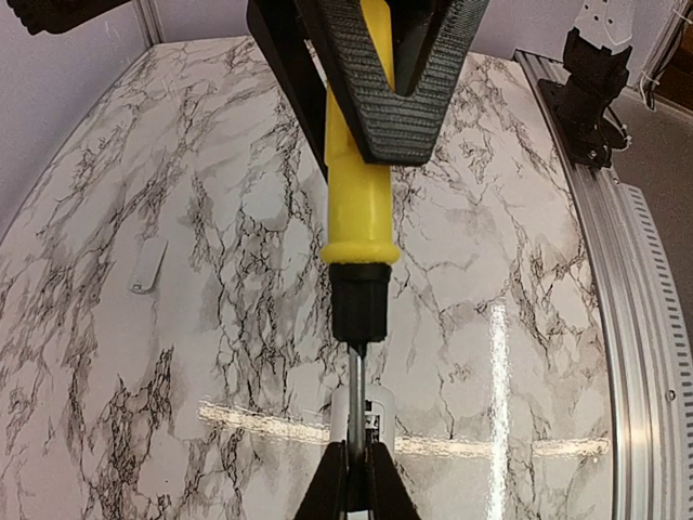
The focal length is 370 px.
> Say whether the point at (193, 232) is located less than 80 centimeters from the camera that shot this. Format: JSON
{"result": true}
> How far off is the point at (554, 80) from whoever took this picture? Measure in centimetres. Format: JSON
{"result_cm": 51.4}
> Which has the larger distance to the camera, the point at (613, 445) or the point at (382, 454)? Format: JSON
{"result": "point at (613, 445)"}
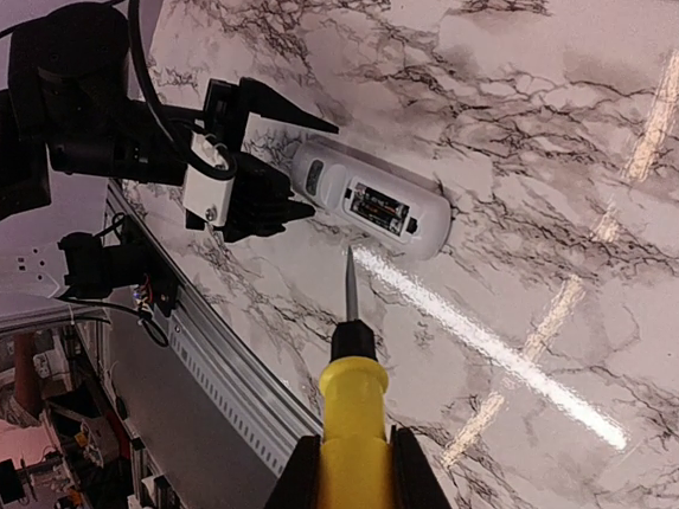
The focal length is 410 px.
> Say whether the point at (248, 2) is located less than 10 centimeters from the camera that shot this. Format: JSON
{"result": false}
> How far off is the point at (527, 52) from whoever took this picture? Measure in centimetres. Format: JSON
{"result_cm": 21.2}
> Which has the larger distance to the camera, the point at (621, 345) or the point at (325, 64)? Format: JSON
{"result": "point at (325, 64)"}
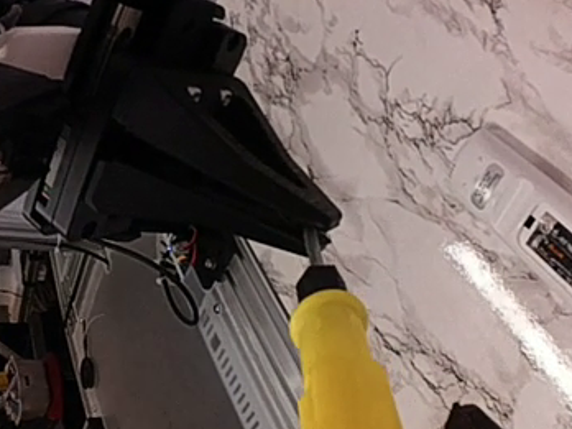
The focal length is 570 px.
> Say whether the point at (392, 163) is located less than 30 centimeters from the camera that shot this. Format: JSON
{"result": false}
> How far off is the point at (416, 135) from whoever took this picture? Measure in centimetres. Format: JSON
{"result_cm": 38.3}
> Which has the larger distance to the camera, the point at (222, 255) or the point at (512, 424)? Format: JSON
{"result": "point at (222, 255)"}
